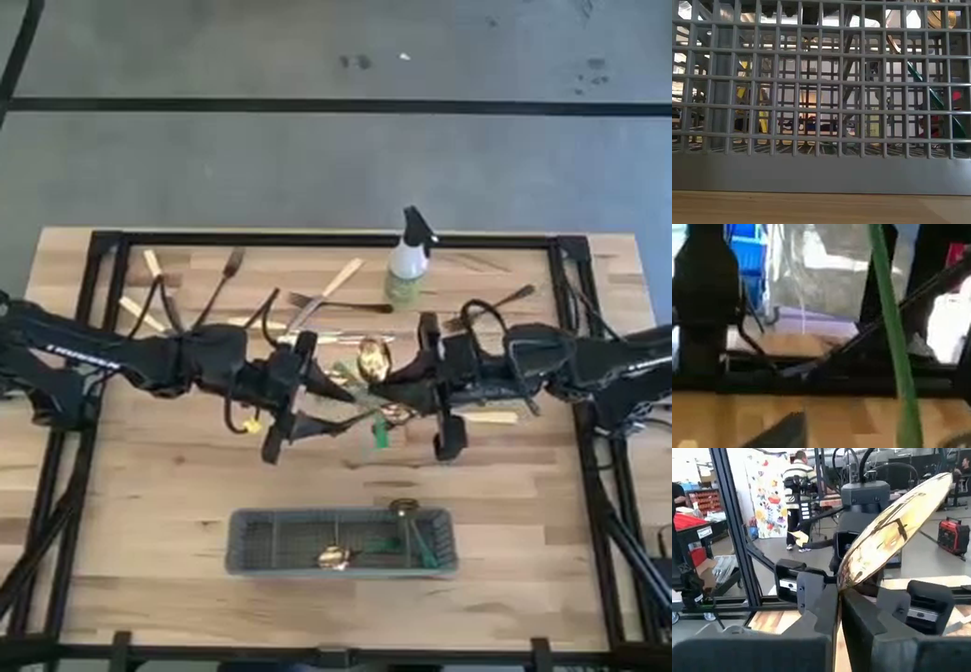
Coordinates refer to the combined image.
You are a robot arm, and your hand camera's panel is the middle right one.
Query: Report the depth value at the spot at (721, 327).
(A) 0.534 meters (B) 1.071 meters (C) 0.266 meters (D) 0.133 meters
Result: A
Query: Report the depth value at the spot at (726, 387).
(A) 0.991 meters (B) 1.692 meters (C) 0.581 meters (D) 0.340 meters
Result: C
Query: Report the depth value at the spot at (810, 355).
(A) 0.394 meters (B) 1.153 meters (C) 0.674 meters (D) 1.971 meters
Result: C
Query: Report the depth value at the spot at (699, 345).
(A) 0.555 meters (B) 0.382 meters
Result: A
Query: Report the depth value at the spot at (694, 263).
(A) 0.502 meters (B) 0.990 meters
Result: A
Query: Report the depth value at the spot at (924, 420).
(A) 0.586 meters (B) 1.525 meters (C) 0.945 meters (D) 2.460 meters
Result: A
